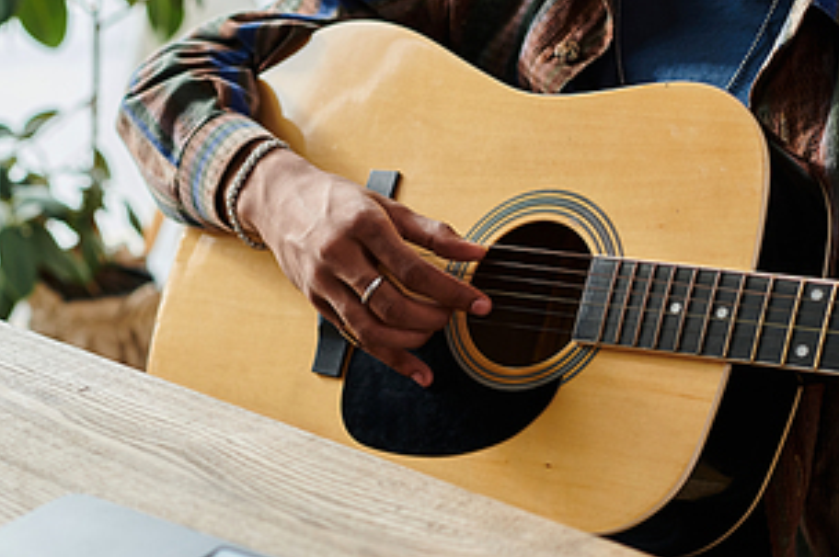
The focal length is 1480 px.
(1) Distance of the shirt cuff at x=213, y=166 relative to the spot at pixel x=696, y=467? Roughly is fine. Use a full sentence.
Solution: The actual distance between the spot at pixel x=696, y=467 and the shirt cuff at x=213, y=166 is close to 476 mm.
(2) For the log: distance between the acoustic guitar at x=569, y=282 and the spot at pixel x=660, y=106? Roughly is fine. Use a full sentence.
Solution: The real-world distance between the acoustic guitar at x=569, y=282 and the spot at pixel x=660, y=106 is approximately 141 mm.
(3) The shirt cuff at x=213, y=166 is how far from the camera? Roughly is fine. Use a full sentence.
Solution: In camera coordinates, the shirt cuff at x=213, y=166 has a depth of 1232 mm.
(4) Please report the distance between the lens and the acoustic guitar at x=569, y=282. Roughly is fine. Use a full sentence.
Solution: The acoustic guitar at x=569, y=282 has a depth from the camera of 1060 mm.
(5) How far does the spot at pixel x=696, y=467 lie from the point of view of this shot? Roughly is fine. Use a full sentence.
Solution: The depth of the spot at pixel x=696, y=467 is 999 mm.
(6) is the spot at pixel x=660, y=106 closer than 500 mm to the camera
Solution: nope
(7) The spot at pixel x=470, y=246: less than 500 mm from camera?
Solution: nope
